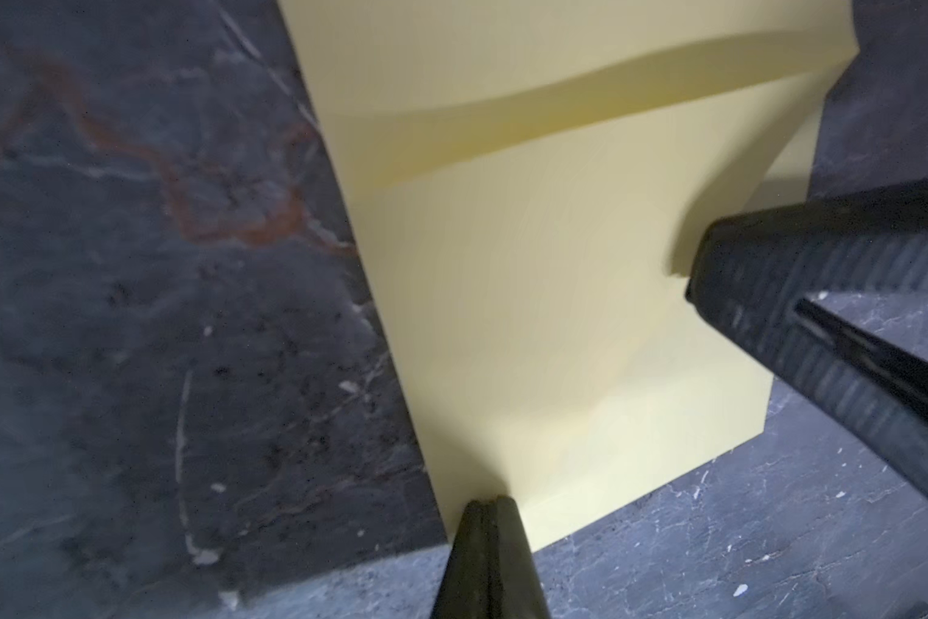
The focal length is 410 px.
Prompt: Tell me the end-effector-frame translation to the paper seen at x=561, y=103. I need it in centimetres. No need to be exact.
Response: Right: 1 cm, then up: 8 cm, then forward: 1 cm

